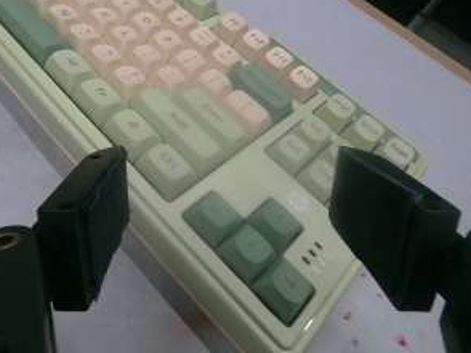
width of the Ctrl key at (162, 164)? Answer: 2.2cm
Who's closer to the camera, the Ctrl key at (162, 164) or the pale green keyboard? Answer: the Ctrl key
